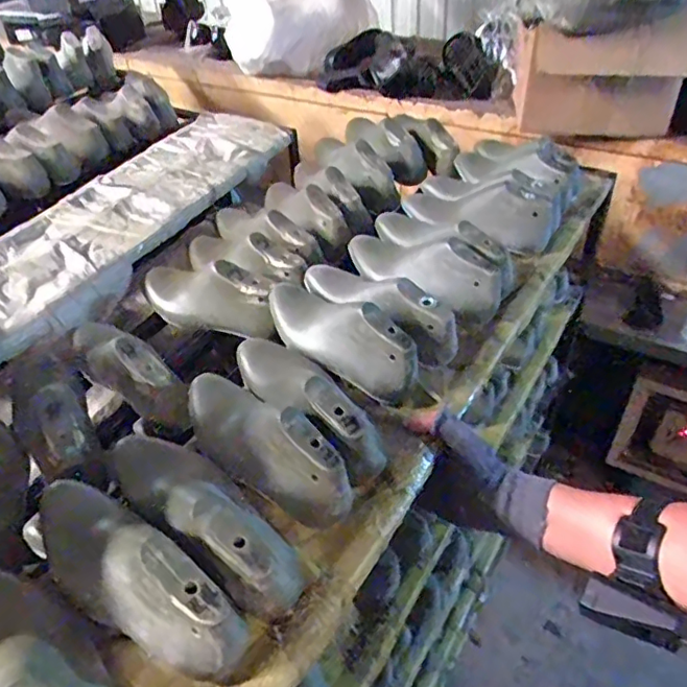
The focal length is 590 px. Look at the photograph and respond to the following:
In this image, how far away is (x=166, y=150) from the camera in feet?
3.679

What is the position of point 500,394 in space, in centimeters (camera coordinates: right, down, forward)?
(24.2, 7.8, 90.5)

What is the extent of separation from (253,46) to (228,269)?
104.6 cm

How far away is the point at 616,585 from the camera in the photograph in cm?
46.6

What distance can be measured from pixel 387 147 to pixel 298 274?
17.71 inches

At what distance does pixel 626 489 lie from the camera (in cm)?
148.1

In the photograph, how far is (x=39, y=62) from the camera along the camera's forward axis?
4.293 feet

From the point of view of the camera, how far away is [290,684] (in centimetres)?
42.0

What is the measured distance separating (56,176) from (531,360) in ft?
3.094

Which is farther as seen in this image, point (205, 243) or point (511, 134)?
point (511, 134)

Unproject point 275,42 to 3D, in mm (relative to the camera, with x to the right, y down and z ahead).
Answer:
(-174, -765, 1485)

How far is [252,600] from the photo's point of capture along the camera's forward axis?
448mm

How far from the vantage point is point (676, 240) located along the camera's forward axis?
122.6cm

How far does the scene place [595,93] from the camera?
3.473 ft

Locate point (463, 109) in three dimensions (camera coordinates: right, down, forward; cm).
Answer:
(27.0, -53.0, 132.2)

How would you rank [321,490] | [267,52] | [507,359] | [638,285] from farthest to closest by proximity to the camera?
1. [267,52]
2. [638,285]
3. [507,359]
4. [321,490]

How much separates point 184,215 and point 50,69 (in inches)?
26.06

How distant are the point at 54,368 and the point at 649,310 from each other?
1.121m

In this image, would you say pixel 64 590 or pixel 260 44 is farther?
pixel 260 44

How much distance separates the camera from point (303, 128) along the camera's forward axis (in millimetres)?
1598

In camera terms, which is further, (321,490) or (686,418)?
(686,418)

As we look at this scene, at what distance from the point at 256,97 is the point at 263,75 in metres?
0.078

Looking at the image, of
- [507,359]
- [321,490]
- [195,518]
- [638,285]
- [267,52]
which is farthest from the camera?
[267,52]
